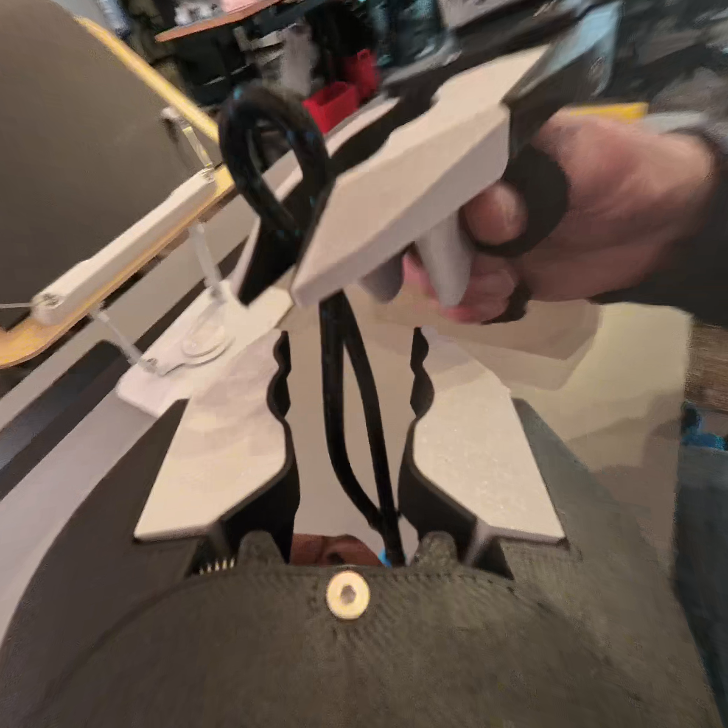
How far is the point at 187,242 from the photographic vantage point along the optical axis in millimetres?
644

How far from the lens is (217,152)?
0.370 meters

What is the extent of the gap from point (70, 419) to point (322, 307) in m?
0.503

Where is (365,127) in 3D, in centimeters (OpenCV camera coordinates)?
(0.0, -7.7, 10.9)

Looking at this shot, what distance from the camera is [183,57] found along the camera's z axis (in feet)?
7.650

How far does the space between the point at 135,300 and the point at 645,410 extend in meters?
0.693

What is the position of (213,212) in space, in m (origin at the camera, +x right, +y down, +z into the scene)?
(-1.059, -1.058, 2.314)

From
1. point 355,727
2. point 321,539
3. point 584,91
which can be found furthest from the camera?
point 321,539

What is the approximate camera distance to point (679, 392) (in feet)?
0.961

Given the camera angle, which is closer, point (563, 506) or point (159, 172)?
point (563, 506)

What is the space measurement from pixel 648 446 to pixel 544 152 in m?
0.266

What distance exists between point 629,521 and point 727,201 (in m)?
0.174

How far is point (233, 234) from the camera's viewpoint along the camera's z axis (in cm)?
62.7

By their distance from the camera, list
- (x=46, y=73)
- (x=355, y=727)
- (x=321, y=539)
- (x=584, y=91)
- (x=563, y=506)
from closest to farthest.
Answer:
(x=355, y=727)
(x=563, y=506)
(x=584, y=91)
(x=321, y=539)
(x=46, y=73)

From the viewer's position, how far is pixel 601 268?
17.0cm

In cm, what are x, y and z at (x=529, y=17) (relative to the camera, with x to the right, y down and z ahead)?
(5.8, -12.3, 12.2)

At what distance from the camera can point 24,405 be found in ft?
1.516

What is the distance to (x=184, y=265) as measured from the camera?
59.7 cm

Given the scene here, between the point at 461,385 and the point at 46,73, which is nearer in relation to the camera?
the point at 461,385

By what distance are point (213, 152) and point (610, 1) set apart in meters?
2.181

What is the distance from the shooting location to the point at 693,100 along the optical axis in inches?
74.04

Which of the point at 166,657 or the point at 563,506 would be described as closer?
the point at 166,657

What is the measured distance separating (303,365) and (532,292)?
0.270 meters
